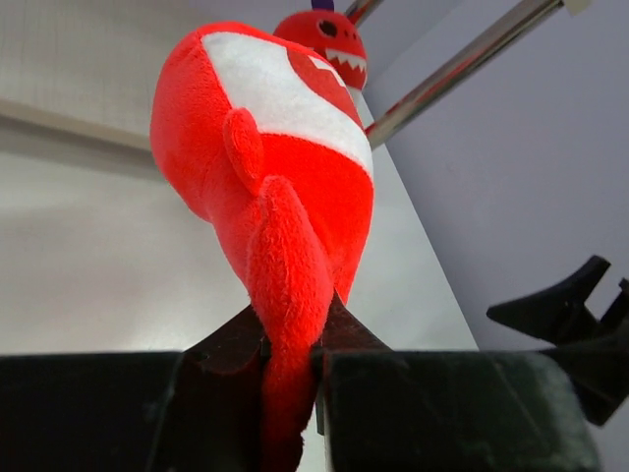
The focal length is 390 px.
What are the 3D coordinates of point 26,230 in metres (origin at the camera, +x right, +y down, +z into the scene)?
(-0.216, -0.008, 0.282)

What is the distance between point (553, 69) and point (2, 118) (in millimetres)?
706

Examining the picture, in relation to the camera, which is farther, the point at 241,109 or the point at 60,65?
the point at 60,65

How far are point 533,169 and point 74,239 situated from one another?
2.117 ft

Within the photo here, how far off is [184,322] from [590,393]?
13.14 inches

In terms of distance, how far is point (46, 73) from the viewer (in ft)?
0.908

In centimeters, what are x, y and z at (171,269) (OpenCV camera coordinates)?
(-13.2, 2.6, 34.7)

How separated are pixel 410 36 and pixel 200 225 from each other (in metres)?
0.579

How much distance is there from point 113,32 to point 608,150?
648 millimetres

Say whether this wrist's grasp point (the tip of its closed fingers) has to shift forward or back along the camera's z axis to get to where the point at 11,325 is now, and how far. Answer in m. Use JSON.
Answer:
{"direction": "forward", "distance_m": 0.104}

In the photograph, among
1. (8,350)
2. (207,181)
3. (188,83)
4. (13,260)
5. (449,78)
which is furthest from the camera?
(449,78)

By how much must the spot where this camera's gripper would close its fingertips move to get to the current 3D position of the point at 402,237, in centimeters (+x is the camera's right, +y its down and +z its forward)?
(14.9, -2.3, 49.7)

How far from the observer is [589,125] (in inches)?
22.44

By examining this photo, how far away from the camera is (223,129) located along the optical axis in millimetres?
126

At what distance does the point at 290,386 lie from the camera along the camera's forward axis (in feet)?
0.250

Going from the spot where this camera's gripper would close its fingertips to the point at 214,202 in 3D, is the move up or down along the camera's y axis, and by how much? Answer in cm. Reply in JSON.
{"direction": "up", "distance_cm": 2.9}

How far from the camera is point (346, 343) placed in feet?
0.268

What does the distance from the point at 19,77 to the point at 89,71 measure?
0.052 meters

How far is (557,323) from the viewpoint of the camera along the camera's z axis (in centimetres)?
37.9

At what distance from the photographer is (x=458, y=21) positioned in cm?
68.5

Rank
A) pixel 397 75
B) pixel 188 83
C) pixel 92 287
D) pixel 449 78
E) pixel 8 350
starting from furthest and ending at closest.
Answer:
1. pixel 397 75
2. pixel 449 78
3. pixel 92 287
4. pixel 8 350
5. pixel 188 83

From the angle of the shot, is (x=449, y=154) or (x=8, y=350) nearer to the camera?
(x=8, y=350)

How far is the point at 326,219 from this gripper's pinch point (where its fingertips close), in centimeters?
3.2

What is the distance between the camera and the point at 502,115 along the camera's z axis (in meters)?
0.649

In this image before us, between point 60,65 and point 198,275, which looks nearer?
point 60,65

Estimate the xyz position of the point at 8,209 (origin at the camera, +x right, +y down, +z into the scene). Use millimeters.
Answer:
(-228, -23, 280)

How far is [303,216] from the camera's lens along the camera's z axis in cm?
9.2
